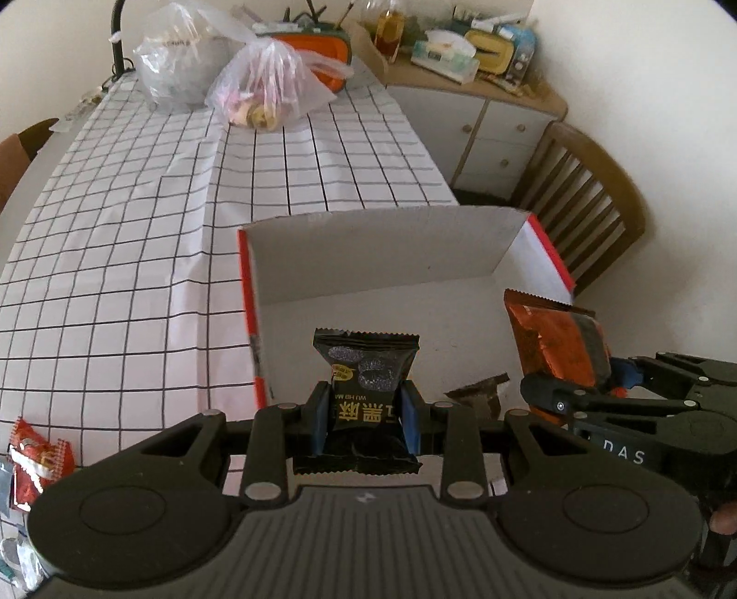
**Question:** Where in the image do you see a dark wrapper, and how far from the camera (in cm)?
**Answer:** (479, 392), 28.0 centimetres

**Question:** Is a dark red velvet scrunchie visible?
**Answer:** no

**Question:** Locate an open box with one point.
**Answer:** (383, 244)

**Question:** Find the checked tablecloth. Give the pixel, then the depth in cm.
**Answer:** (138, 231), 35.2 centimetres

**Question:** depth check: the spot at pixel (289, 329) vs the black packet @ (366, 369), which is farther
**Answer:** the spot at pixel (289, 329)

